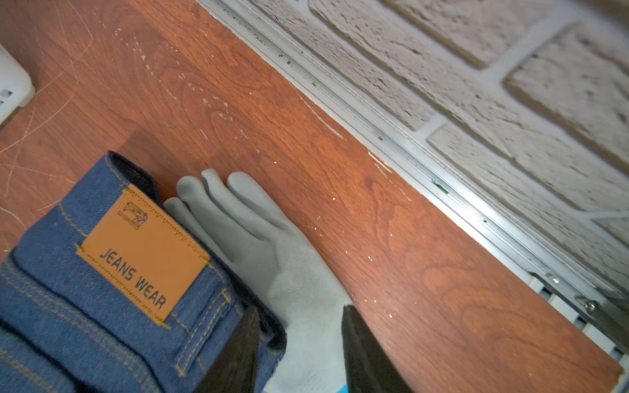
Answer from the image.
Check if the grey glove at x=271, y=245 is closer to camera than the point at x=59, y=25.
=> yes
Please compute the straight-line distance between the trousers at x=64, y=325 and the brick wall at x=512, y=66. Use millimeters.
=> 310 mm
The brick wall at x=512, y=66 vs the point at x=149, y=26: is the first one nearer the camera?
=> yes
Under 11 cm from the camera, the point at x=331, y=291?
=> no
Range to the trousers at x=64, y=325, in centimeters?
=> 14.1 cm
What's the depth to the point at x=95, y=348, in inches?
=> 5.7 in
